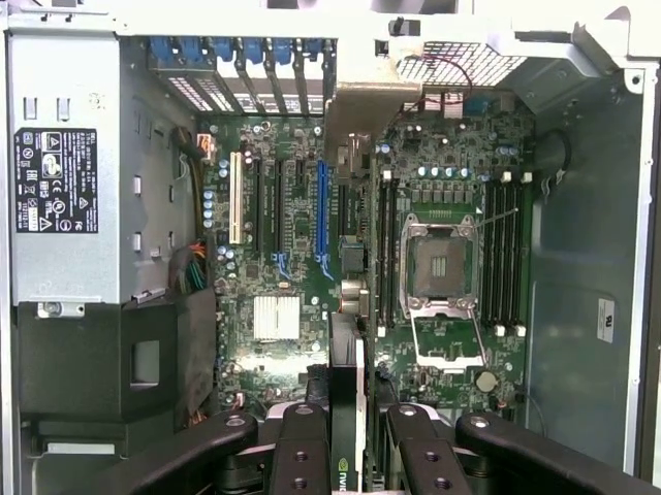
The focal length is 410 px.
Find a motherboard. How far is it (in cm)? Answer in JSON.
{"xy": [448, 200], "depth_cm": 39.3}
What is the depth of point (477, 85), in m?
0.353
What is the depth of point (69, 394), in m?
0.253
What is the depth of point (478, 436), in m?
0.093
